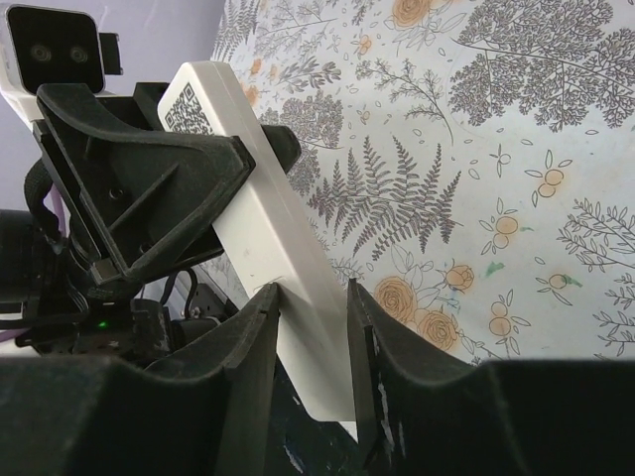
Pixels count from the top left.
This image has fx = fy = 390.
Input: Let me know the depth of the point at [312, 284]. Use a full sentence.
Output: Relative to the camera, the point at [312, 284] sits at a depth of 14.0 centimeters.
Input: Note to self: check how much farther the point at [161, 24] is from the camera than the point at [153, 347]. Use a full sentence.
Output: Behind the point at [153, 347], at a greater camera distance, sits the point at [161, 24], by 19.6 centimeters.
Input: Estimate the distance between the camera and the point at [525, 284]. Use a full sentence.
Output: The camera is separated from the point at [525, 284] by 22.3 centimeters.
